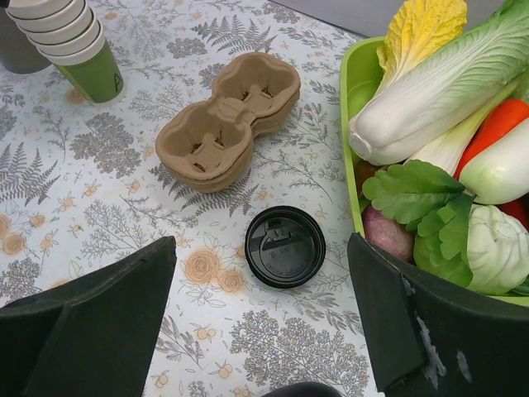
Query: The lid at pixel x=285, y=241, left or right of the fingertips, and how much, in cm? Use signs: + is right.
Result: 2.5
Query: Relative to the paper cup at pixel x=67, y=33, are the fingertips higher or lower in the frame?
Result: lower
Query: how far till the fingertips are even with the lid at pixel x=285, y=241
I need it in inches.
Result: 5.0
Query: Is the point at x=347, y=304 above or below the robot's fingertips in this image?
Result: below
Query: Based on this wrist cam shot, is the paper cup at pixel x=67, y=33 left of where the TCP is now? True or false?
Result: true
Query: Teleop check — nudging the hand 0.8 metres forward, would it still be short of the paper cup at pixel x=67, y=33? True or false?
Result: false
